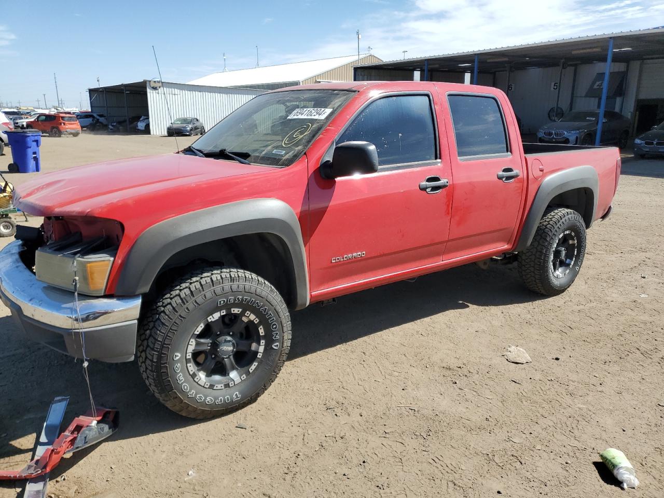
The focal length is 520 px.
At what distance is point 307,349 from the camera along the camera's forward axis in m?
3.87

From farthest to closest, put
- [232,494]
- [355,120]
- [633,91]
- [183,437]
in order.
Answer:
[633,91] → [355,120] → [183,437] → [232,494]

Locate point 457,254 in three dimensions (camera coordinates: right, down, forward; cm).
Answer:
(99, 4, 412)

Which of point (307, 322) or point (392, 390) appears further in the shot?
point (307, 322)

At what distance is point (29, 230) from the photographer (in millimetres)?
3416

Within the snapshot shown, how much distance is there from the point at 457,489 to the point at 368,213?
1.68 metres

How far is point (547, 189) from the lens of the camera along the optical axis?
446 centimetres

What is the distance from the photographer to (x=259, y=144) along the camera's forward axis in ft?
11.5

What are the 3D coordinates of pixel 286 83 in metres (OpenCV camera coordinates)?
(-3.67, -13.34, 42.12)

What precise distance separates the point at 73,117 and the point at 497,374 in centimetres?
3631

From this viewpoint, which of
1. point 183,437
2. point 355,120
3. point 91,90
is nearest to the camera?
point 183,437

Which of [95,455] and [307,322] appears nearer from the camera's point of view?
[95,455]

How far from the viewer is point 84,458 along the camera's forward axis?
266cm

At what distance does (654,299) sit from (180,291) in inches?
169

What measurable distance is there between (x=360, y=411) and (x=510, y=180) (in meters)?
2.27

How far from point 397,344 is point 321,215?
1307 mm

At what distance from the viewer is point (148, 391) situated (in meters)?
3.26

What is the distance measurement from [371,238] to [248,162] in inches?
36.8

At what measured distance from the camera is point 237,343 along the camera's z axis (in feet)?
9.80

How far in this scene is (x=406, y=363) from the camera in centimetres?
364

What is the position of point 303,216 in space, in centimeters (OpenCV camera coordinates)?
(-17, -19, 312)

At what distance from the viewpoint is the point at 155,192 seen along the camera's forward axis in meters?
2.66

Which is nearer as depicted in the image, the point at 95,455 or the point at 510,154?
the point at 95,455
